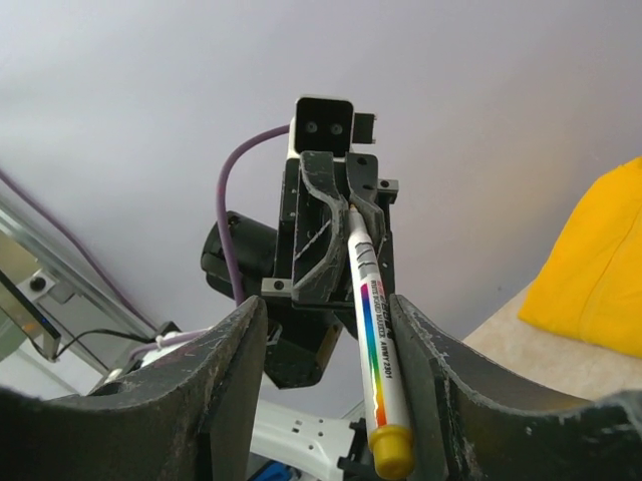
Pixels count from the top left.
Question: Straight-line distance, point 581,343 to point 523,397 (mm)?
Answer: 577

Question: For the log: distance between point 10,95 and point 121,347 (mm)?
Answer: 453

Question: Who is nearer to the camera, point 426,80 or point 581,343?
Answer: point 581,343

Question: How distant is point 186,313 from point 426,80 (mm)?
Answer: 581

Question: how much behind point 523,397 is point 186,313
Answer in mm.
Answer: 739

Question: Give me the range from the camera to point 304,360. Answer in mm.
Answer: 373

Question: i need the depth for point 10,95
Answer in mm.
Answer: 704

